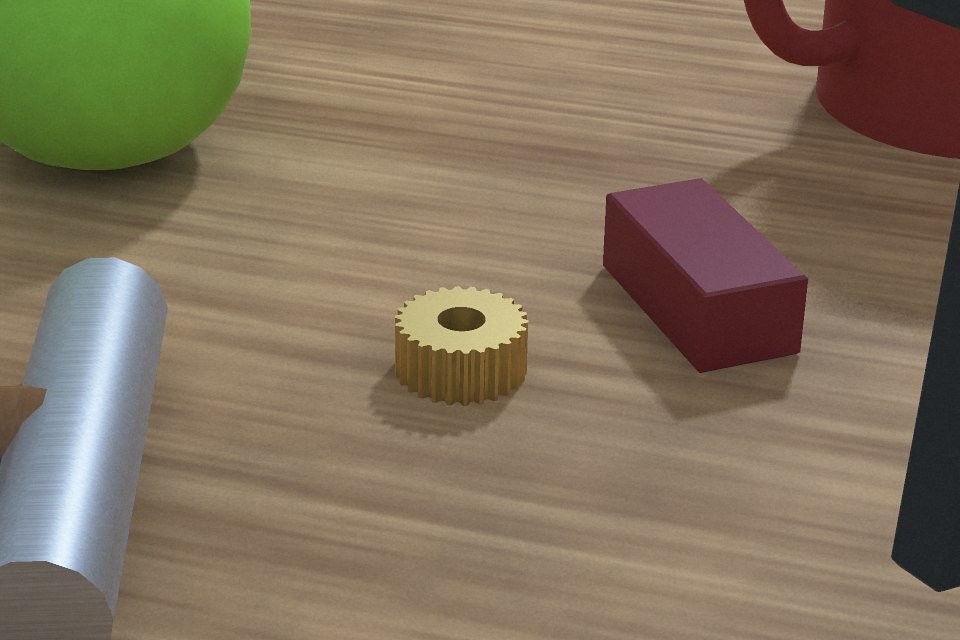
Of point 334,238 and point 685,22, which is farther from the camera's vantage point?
point 685,22

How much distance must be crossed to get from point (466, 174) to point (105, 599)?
217 mm

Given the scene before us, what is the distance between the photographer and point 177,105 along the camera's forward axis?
51.9 centimetres

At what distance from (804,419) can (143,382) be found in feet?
0.468

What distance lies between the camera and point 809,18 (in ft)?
2.131

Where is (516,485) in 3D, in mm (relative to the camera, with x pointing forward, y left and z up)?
(425, -8, -34)

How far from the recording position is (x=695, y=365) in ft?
1.523

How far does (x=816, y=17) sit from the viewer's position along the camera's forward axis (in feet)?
2.133

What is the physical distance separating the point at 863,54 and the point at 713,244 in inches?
4.70

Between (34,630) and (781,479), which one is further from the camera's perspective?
(781,479)

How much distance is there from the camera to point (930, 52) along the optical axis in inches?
21.69

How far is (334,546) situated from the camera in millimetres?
406

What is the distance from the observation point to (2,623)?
1.194 ft

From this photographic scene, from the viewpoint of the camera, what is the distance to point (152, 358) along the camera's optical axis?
435 millimetres

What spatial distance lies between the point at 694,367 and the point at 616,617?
0.302 feet

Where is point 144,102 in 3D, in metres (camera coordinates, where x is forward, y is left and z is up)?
(0.513, 0.084, 0.054)

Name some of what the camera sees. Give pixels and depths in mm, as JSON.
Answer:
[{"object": "gear", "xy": [461, 345], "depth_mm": 447}]

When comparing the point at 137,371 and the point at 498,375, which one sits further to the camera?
the point at 498,375
